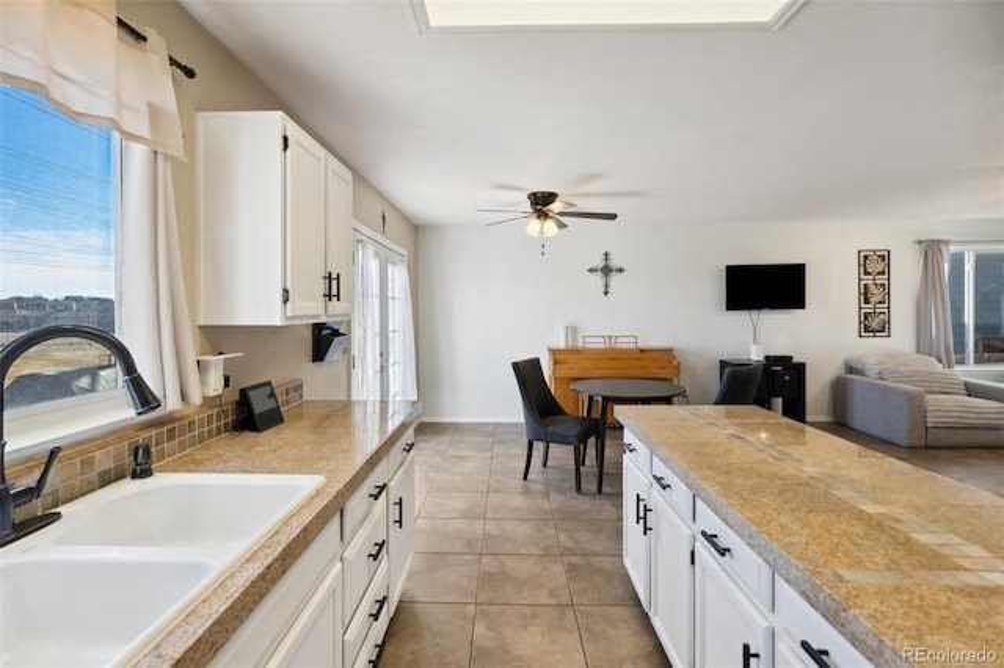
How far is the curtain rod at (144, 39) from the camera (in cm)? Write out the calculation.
Edges: (116, 20), (196, 77)
Actual span ≈ 27.4 cm
Span in the image = √((196 − 116)² + (77 − 20)²) = 98 px
Focal length ≈ 450 px
Depth = focal length × actual span / span in the image = 450 × 27.4 / 98 = 125.8 cm
